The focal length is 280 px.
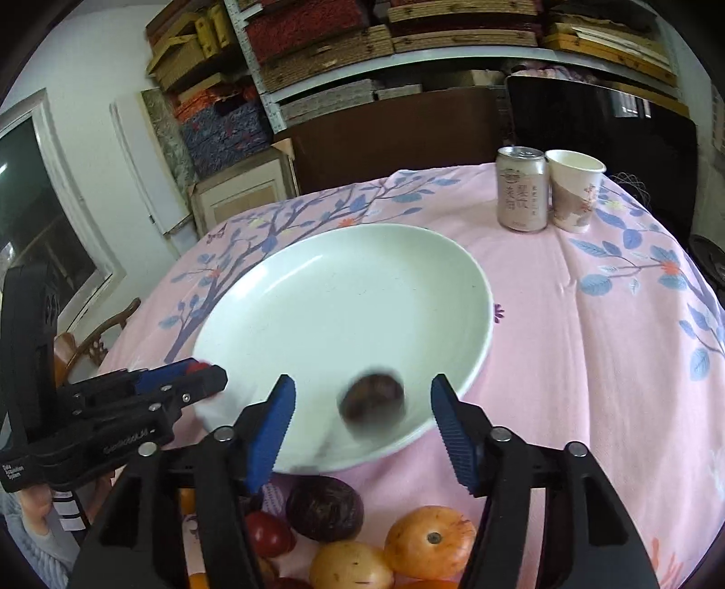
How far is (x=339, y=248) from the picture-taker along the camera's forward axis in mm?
302

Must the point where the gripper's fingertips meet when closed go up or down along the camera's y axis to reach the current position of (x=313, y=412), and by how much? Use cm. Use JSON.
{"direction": "down", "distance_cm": 3.5}

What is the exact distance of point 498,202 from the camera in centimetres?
28.1

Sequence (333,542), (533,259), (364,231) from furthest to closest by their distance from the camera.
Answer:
(364,231) > (533,259) > (333,542)

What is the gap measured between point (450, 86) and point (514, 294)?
1023mm

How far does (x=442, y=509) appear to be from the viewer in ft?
0.344

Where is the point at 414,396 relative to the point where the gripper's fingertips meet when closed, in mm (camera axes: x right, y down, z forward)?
(30, 17, 35)

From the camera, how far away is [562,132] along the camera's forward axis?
61.0 cm

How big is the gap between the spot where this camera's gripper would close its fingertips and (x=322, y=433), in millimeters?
64

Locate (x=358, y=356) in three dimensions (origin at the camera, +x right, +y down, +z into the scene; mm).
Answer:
(-4, 35, 207)

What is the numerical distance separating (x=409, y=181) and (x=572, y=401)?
417 mm

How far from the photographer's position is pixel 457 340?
0.181 m

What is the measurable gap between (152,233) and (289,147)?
797 millimetres

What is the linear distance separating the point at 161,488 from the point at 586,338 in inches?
9.81

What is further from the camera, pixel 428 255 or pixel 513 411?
pixel 428 255

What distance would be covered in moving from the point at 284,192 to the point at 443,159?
0.646 metres

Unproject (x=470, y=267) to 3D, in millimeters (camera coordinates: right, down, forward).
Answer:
(83, -33, 207)

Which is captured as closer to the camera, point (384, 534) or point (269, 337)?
point (384, 534)

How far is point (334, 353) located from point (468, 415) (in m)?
0.144

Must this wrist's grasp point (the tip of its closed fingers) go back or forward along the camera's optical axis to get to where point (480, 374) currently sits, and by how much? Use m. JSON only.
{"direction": "forward", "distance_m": 0.045}

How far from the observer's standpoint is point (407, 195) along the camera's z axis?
39.8cm

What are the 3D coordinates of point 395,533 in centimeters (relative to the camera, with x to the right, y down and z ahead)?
(1.4, 10.5, 9.9)

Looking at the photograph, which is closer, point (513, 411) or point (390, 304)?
point (513, 411)

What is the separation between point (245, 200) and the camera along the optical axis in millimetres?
1117

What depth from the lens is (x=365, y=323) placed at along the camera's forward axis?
0.230 metres

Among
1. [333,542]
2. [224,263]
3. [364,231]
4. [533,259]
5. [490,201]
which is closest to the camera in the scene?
[333,542]

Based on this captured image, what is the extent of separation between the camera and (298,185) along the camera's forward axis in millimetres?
1066
